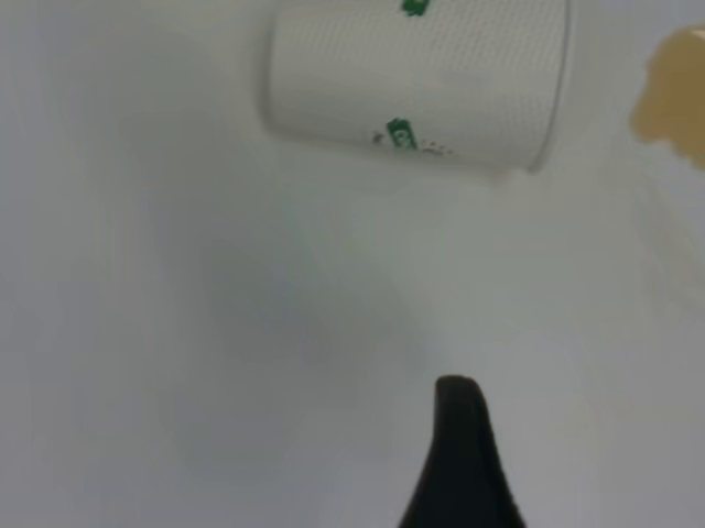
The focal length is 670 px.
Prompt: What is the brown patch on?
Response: The pale, smooth surface.

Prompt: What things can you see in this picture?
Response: There is a white cup with green markings, a brown spill and a dark gripper tip on a pale surface.

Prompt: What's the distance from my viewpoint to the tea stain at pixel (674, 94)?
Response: About 14.2 inches

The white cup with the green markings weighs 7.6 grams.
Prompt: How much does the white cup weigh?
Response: The white cup weighs 7.6 grams.

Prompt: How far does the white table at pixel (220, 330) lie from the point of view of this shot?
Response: About 13.4 inches

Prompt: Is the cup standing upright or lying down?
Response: The cup is lying on its side.

